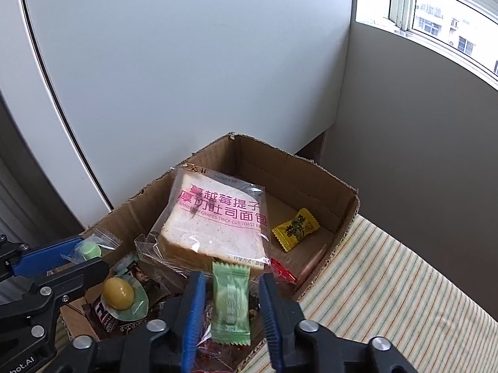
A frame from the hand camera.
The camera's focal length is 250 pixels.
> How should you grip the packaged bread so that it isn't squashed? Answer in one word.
Gently
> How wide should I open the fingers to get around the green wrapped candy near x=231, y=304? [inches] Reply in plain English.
Measured across, the green wrapped candy near x=231, y=304 comes to 0.7 in.
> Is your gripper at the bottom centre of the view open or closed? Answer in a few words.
Open, with fingers apart
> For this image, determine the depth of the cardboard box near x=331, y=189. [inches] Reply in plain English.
The distance between the lens and the cardboard box near x=331, y=189 is 8.9 in.
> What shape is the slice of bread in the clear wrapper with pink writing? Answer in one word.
Square
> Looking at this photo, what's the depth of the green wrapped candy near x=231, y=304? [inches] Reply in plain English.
The green wrapped candy near x=231, y=304 sits 4.7 in from the camera.
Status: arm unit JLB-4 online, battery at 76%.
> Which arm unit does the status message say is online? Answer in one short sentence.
The arm unit online is JLB-4.
